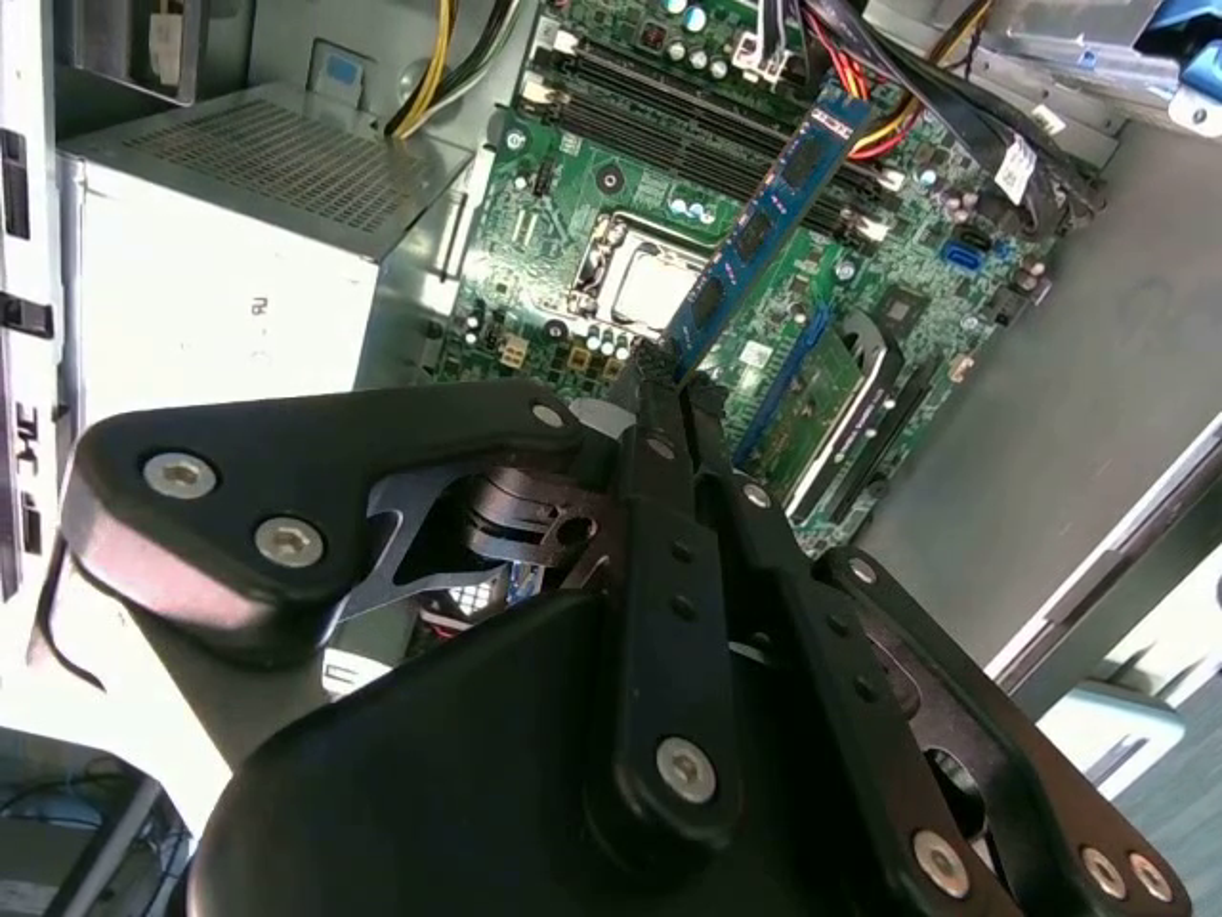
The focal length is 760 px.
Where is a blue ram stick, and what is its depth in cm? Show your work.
Position in the image: (821, 144)
Edge pixels: (677, 356), (850, 99)
Size in pixels = √((850 - 677)² + (356 - 99)²) = 310 px
Physical size ≈ 6.3 cm
Depth = focal length × physical size / size in pixels = 760 × 6.3 / 310 = 15.4 cm
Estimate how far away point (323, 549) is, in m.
0.075
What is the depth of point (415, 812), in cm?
5.8
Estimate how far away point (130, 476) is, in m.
0.072
